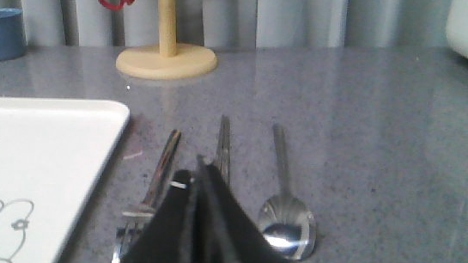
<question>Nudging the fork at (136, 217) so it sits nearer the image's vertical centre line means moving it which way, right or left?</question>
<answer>right</answer>
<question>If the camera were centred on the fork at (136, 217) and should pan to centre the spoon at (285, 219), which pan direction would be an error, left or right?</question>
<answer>left</answer>
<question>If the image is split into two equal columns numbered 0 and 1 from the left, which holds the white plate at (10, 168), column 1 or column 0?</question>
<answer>column 0</answer>
